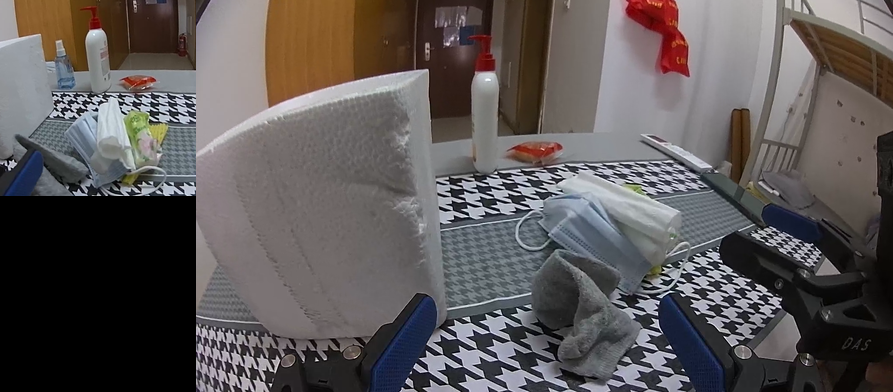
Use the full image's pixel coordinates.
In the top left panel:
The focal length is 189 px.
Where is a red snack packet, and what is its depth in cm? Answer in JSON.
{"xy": [138, 82], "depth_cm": 42.4}
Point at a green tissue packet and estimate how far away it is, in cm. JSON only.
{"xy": [140, 136], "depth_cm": 21.2}
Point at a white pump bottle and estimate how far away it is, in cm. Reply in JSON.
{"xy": [98, 62], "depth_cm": 41.1}
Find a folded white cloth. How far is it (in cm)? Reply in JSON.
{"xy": [111, 133], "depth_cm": 17.3}
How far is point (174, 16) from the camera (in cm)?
347.6
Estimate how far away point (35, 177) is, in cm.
9.4
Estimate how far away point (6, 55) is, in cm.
23.7
